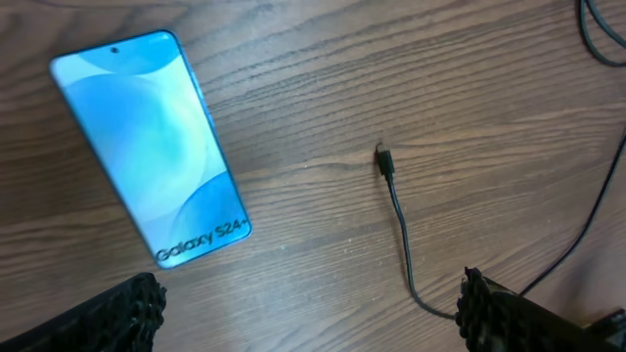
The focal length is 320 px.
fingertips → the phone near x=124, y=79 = 18cm
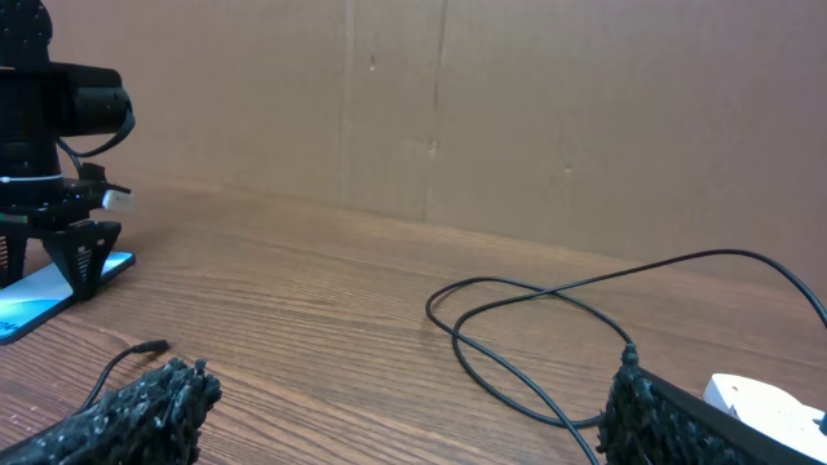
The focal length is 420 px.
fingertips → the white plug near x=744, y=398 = 36cm
